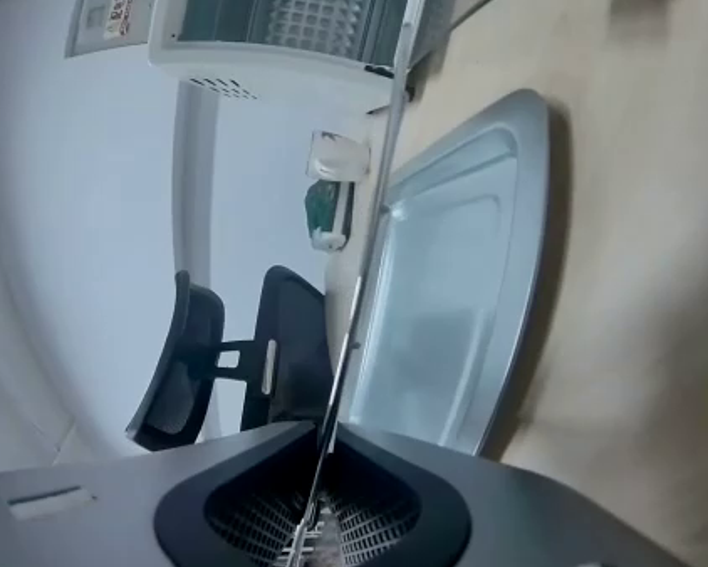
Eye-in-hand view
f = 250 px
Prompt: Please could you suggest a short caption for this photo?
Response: Sideways view of a tabletop in a room

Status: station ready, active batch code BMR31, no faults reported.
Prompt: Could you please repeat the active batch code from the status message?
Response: The active batch code is BMR31.

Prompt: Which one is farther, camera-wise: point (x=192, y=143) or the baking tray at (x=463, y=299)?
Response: point (x=192, y=143)

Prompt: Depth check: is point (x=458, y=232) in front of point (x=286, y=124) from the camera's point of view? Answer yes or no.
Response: yes

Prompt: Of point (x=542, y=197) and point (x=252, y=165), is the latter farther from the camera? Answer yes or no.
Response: yes

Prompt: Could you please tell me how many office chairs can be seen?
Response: One office chair

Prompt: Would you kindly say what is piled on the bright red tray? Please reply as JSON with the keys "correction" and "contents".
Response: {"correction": "The tray is silvery grey, not bright red.", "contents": "nothing"}

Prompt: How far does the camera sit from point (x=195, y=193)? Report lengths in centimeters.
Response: approximately 115.4 centimetres

